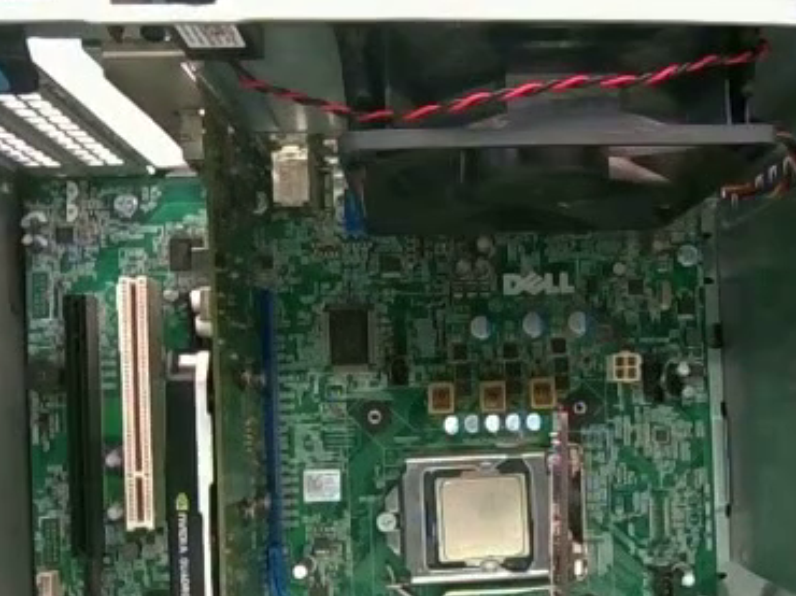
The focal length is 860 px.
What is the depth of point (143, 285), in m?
0.29
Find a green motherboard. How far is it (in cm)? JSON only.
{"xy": [396, 377], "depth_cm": 30.8}
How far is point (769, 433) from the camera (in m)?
0.29
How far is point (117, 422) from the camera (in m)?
0.29
